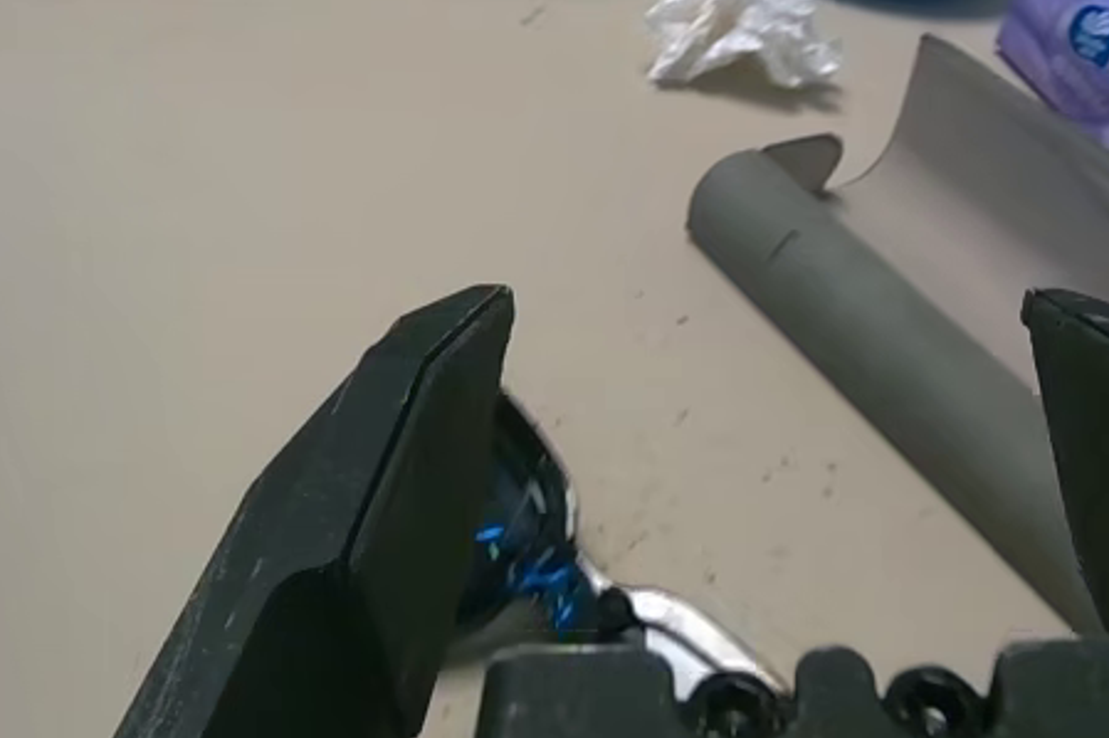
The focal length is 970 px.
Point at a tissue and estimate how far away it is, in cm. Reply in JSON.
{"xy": [729, 13], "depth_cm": 32.8}
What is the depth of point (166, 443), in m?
0.19
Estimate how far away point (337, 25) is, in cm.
32.2
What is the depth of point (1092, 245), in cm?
25.9
